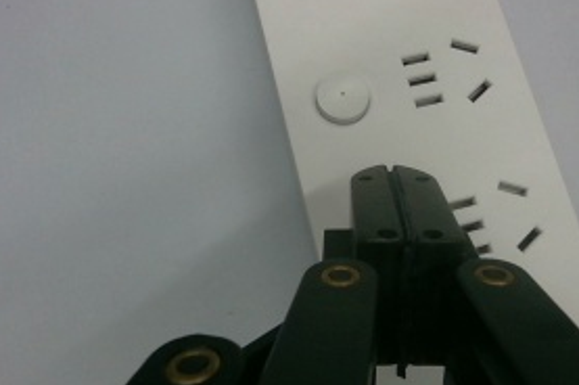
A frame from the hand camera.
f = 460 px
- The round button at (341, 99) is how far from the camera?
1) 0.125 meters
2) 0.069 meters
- 1
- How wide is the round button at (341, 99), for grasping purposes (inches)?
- 0.6 inches
